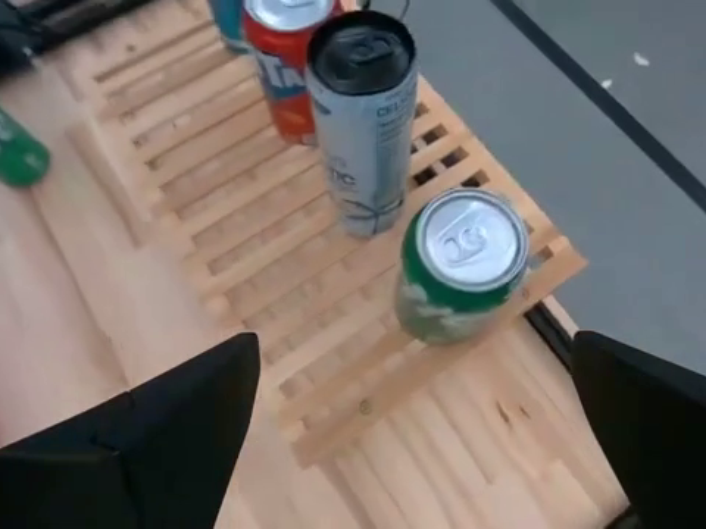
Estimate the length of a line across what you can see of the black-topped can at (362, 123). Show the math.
Physical size ≈ 4.9 cm
Opposite edges: (316, 123), (411, 123)
Apparent size = 411 - 316 = 95 px
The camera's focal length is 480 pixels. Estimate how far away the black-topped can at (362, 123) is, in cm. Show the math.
Distance = focal length × physical size / apparent size = 480 × 4.9 / 95 = 24.8 cm
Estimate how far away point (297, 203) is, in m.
0.375
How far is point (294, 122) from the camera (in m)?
0.358
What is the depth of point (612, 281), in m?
1.352
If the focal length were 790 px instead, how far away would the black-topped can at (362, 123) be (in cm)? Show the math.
Distance = focal length × physical size / apparent size = 790 × 4.9 / 95 = 40.7 cm
